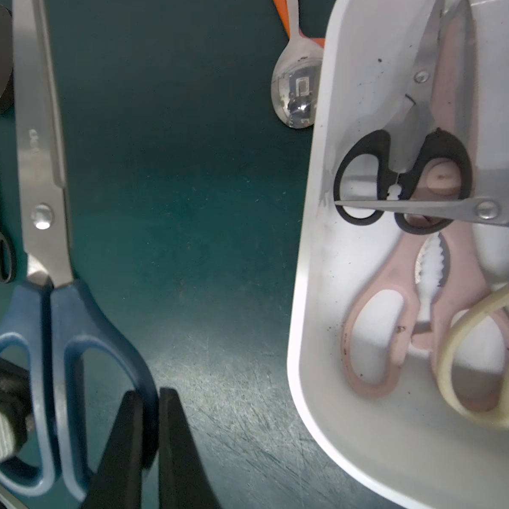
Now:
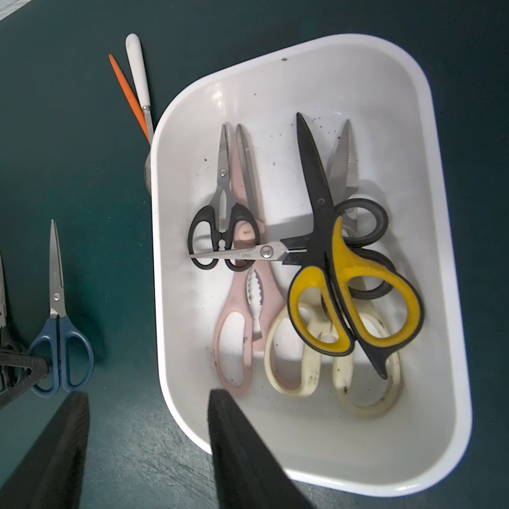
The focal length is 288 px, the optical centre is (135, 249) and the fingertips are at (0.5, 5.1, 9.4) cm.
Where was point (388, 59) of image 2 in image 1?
out of view
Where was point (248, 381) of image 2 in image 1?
[392, 383]
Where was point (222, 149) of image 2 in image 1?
[428, 37]
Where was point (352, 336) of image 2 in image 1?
out of view
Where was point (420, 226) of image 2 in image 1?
out of view
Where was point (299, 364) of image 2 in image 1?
[494, 379]
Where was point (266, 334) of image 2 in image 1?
[446, 329]
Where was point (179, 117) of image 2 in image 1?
out of view
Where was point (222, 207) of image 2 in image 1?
[406, 135]
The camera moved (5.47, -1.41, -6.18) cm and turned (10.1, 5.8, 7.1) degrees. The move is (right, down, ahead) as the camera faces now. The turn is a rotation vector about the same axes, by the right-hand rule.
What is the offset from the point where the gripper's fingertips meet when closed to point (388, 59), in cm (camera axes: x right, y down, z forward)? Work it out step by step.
Match in image 1: out of view, so can't triangulate
Depth ~ 16.7 cm
Right of the camera ~ 14.8 cm
Down from the camera ~ -10.3 cm
From the fingertips = (right, down, depth) - fingertips = (14.8, -10.3, 16.7) - (0.5, 5.1, 9.4) = (14.3, -15.4, 7.3) cm
Between the fingers? no
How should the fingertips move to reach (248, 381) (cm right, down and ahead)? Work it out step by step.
Match in image 1: (392, 383)
Lens distortion: small
Without the rotation = (392, 383) rotated by (-10.1, -5.8, -7.1) degrees = (381, 403)
Disparity in x = 381 - 248 = 133 px
Pixels from centre = 381 - 135 = 246 px
Depth = (focal length * move right - pixels from centre * move ahead) / disparity = (288 * 5.47 - 246 * (-6.18)) / 133 = (1575.36 - (-1520.28)) / 133 = 3095.64 / 133 = 23.3 cm
Right of the camera ~ 9.1 cm
Down from the camera ~ 10.0 cm
From the fingertips = (right, down, depth) - fingertips = (9.1, 10.0, 23.3) - (0.5, 5.1, 9.4) = (8.6, 4.9, 13.9) cm
Between the fingers? no
